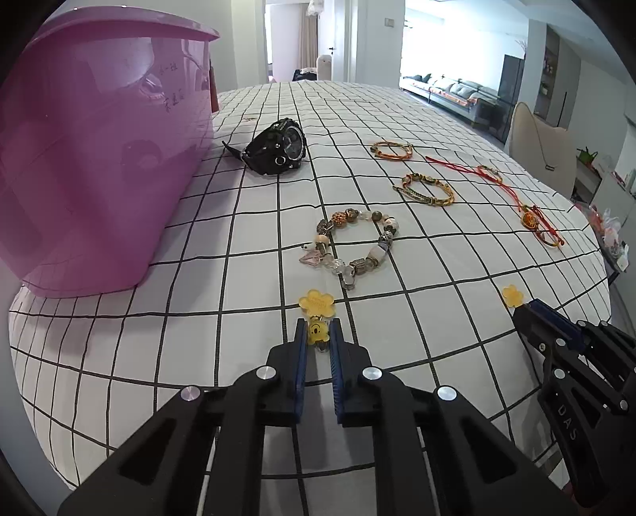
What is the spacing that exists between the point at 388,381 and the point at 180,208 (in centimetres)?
23.1

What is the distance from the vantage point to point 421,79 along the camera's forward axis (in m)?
4.662

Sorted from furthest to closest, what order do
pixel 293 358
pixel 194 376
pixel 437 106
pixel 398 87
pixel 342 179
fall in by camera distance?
pixel 437 106, pixel 398 87, pixel 342 179, pixel 194 376, pixel 293 358

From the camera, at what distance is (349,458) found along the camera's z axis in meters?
0.086

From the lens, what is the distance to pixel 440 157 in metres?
0.295

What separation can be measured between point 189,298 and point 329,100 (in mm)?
604

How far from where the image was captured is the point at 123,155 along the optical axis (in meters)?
0.105

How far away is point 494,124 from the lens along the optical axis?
303.3 centimetres

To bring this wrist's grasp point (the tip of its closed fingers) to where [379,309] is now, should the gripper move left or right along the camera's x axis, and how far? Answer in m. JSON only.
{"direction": "right", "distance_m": 0.036}

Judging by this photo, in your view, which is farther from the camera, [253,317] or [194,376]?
[253,317]

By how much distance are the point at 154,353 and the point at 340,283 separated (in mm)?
126

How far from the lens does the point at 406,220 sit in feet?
0.640

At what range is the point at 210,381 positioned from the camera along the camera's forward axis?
109mm

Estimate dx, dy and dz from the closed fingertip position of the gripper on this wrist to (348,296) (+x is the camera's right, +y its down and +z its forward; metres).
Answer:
(0.019, -0.016, 0.016)

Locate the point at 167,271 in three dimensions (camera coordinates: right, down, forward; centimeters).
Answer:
(-11.3, 0.4, 15.8)

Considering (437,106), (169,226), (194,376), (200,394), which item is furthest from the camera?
(437,106)

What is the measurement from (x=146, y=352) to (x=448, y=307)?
19.2cm

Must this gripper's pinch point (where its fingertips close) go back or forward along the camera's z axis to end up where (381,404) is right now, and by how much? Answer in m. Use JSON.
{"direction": "back", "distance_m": 0.068}

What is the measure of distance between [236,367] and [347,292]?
78 millimetres

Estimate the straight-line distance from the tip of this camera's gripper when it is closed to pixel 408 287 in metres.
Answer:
0.065

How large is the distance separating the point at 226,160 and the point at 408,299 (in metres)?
0.271

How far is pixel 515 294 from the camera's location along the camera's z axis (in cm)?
14.3

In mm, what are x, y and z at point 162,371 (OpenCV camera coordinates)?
(-89, 61, 109)

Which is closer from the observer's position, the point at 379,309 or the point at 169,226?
the point at 379,309

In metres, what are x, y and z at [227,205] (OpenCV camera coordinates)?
(-0.083, -0.055, 0.209)

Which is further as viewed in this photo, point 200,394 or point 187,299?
point 187,299

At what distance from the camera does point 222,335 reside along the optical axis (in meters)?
0.128
